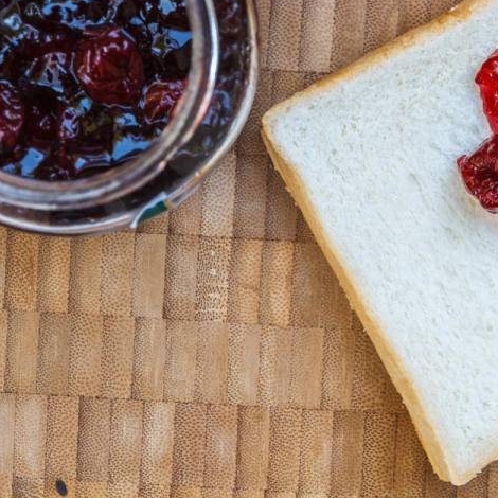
the cherry fruit piece at column 109, row 67 grip opening (centimeters)	1.6
